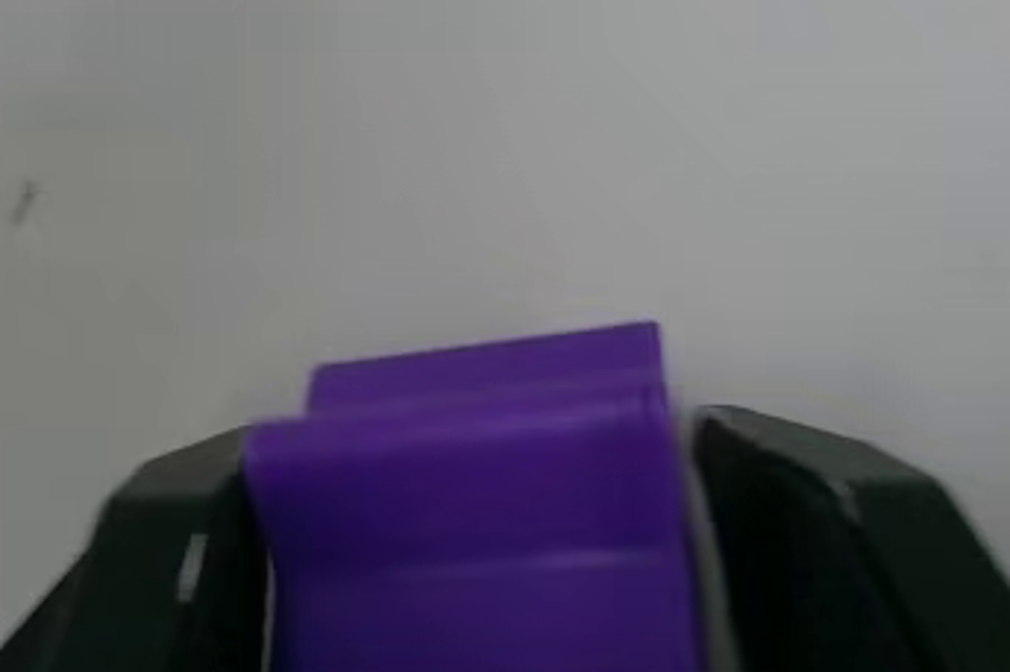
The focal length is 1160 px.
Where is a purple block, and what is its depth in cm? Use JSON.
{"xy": [474, 506], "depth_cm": 8.3}
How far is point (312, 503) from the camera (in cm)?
8.4
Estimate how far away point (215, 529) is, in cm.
7.7
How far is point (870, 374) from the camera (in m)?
0.103
